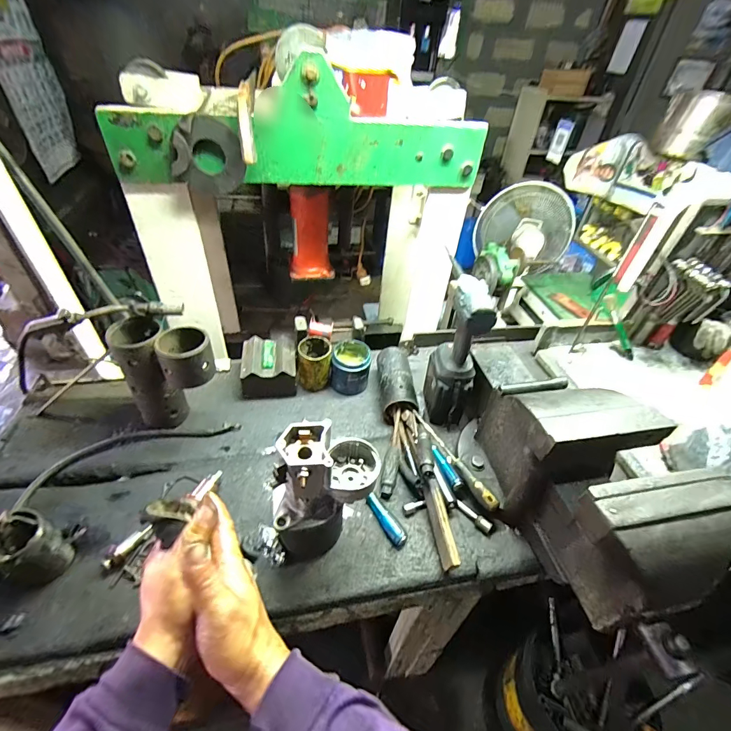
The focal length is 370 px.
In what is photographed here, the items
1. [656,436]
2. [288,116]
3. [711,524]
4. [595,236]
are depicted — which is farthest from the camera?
[595,236]

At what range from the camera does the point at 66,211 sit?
7.108 feet

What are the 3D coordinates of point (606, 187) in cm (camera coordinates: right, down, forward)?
(96.4, -71.2, 148.5)

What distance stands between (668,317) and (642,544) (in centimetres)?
79.9

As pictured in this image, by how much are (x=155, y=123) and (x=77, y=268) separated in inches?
12.19

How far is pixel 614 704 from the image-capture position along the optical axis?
887 millimetres

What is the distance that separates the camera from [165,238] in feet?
2.770

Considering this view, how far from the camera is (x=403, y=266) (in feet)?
4.354

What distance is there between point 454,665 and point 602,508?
1.059 m

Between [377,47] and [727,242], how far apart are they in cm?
90.0

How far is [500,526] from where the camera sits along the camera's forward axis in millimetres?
684

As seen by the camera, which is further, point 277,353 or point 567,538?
point 277,353

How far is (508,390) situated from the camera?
663mm

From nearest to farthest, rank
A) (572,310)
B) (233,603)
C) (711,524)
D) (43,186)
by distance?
(233,603)
(711,524)
(572,310)
(43,186)

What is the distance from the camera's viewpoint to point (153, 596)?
0.335 m

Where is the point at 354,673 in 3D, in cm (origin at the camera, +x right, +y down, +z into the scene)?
(-3.4, 94.4, 113.9)

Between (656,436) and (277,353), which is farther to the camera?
(277,353)

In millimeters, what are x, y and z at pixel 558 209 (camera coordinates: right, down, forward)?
(825, -667, 1591)

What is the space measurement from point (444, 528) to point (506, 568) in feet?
0.420

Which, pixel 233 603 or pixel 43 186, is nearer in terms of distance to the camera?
pixel 233 603

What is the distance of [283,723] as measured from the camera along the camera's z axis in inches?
11.05

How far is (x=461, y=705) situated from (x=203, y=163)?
1.601 metres

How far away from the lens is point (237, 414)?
0.821 metres
